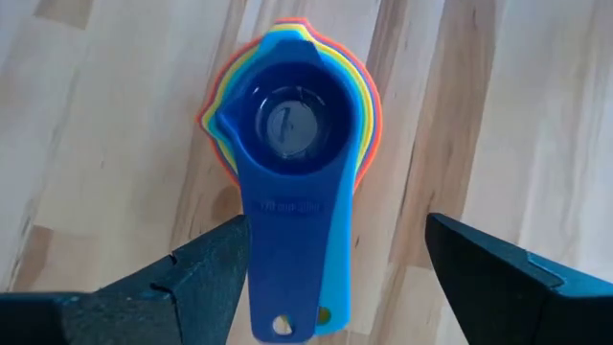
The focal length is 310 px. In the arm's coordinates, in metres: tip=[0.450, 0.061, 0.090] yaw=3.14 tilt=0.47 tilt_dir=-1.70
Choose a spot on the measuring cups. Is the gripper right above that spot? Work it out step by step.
Measuring cups: pixel (291, 144)
Spot straight below the gripper: (334, 223)
Gap right in the image ≈ -0.019 m
Gap up in the image ≈ 0.035 m
Image right, in the arm's axes = (cos(yaw), sin(yaw)) = (cos(3.14), sin(3.14)) = (-1.000, 0.002)
Image up, in the arm's axes = (-sin(yaw), cos(yaw)) = (-0.002, -1.000)
Move = gap right · image right + gap up · image up = -0.019 · (-1.000, 0.002) + 0.035 · (-0.002, -1.000) = (0.019, -0.035) m
Target = tip + move = (0.450, 0.061) + (0.019, -0.035) = (0.469, 0.026) m
Length of the move = √(0.019² + (-0.035)²) = 0.040 m
Lined up (within 0.02 m)? 0.040 ≥ 0.02, so no
